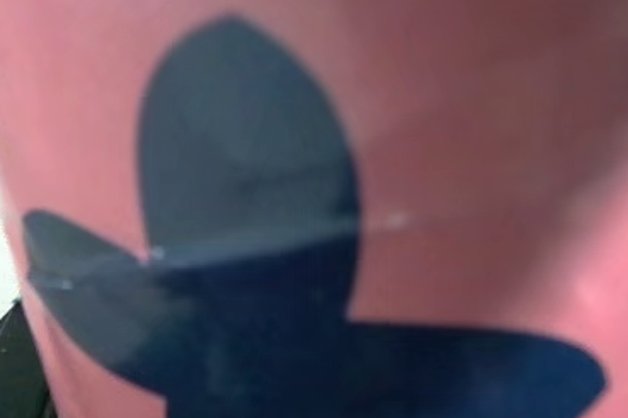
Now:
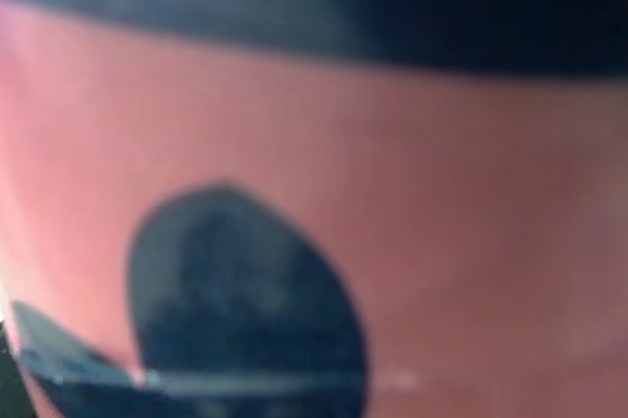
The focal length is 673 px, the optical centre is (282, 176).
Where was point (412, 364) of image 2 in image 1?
moved
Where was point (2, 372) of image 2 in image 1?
on the gripper
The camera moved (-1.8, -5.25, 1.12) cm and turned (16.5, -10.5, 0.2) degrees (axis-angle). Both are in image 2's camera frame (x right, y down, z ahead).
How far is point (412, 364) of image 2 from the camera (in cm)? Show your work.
Same point in image 1: it moved, so can't triangulate
Depth: about 5.4 cm
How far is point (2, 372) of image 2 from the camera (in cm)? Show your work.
Same point in image 1: it moves with the camera, so can't triangulate
Depth: about 7.0 cm
